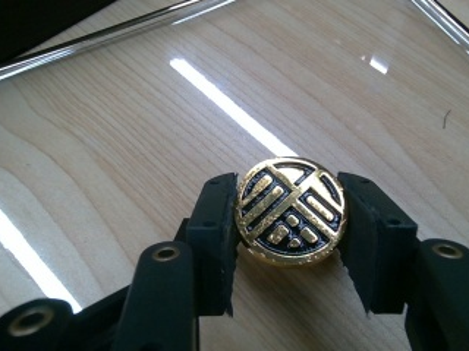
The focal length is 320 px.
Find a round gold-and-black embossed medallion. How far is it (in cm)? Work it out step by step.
Position in the image: (290, 202)
Edge pixels: (290, 158), (290, 265)
Apparent size = 265 - 158 = 107 px
Real size ≈ 3.0 cm
Depth = focal length * real size / apparent size = 320 * 3.0 / 107 = 9.0 cm
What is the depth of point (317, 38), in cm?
15.9
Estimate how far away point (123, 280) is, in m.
0.110
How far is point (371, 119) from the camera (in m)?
0.139
